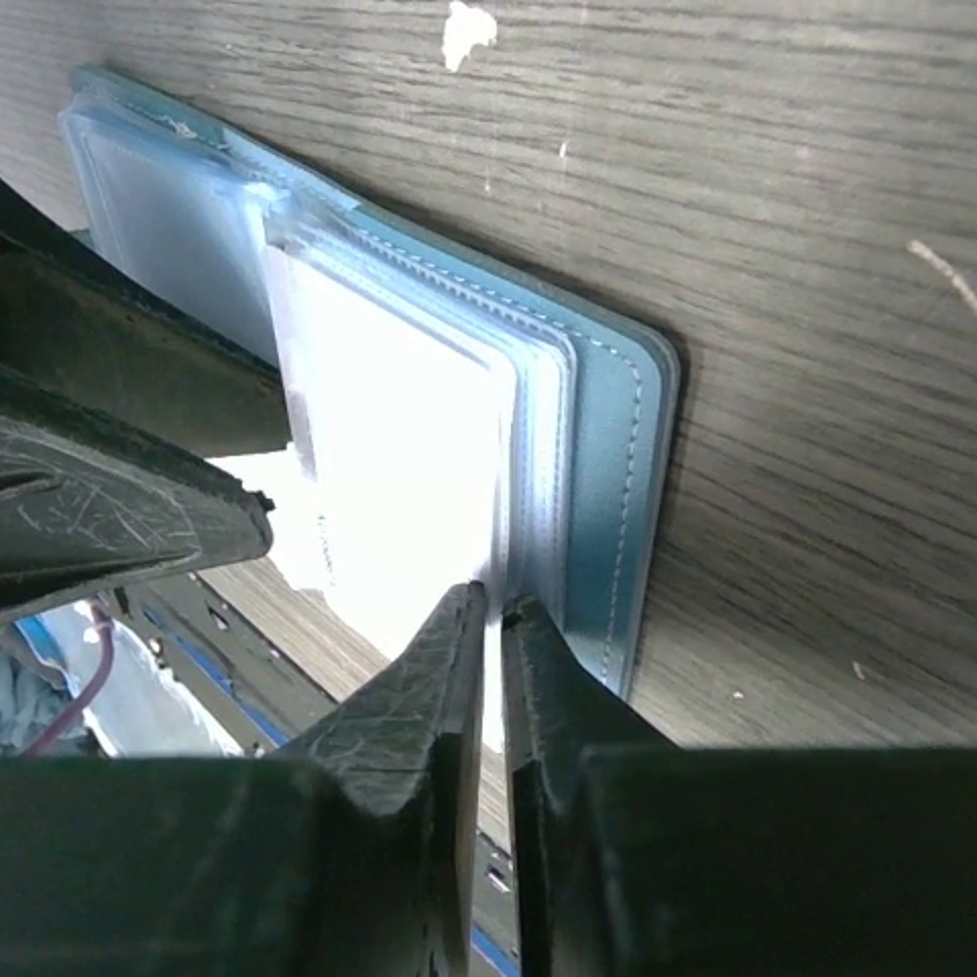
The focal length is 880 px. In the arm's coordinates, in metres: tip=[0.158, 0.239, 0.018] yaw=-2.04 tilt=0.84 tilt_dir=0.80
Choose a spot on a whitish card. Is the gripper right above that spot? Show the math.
Whitish card: at (399, 428)
Spot straight below the gripper: (526, 583)
Error right in the image ≈ -0.022 m
Error up in the image ≈ 0.026 m
Image right, in the arm's axes = (cos(yaw), sin(yaw)) = (cos(-2.04), sin(-2.04)) = (-0.452, -0.892)
Image up, in the arm's axes = (-sin(yaw), cos(yaw)) = (0.892, -0.452)
Move = error right × image right + error up × image up = -0.022 × (-0.452, -0.892) + 0.026 × (0.892, -0.452) = (0.033, 0.008) m
New position = tip + move = (0.158, 0.239) + (0.033, 0.008) = (0.191, 0.247) m
Distance to move = √(0.033² + 0.008²) = 0.034 m
Lined up (within 0.02 m)? 0.034 ≥ 0.02, so no
